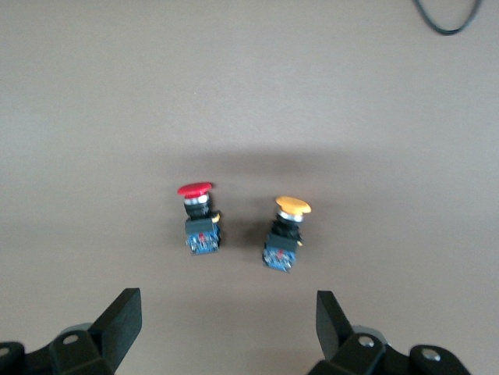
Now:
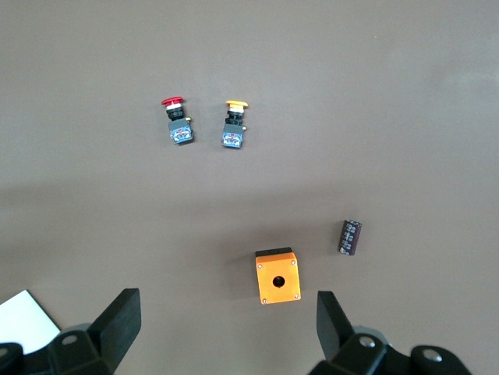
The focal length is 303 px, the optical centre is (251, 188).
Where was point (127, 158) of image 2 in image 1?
[121, 258]
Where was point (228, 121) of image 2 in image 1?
[276, 230]
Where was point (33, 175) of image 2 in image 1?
out of view
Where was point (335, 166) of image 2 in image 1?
[425, 304]
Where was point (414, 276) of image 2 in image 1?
out of view
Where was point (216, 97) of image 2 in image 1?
[260, 184]
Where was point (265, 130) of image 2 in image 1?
[328, 242]
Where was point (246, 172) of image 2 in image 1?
[292, 297]
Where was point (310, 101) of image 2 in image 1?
[403, 209]
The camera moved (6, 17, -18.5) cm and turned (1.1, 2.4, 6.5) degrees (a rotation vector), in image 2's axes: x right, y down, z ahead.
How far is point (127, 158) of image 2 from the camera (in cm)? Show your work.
Match in image 1: (121, 258)
Lens distortion: small
Corrected for the turn = (121, 258) rotated by (-1.1, -2.4, -6.5) degrees = (114, 281)
Shift in y = 281 - 158 = 123 px
Pixels from centre = 281 - 188 = 93 px
Depth = (focal length · move down - pixels from centre · move ahead) / shift = (303 · 17 - 93 · (-18.5)) / 123 = (5151 - (-1720.5)) / 123 = 6871.5 / 123 = 55.9 cm
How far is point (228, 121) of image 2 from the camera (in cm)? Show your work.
Match in image 1: (276, 230)
Lens distortion: small
Corrected for the turn = (276, 230) rotated by (-1.1, -2.4, -6.5) degrees = (268, 233)
Shift in y = 233 - 121 = 112 px
Pixels from centre = 233 - 188 = 45 px
Depth = (focal length · move down - pixels from centre · move ahead) / shift = (303 · 17 - 45 · (-18.5)) / 112 = (5151 - (-832.5)) / 112 = 5983.5 / 112 = 53.4 cm
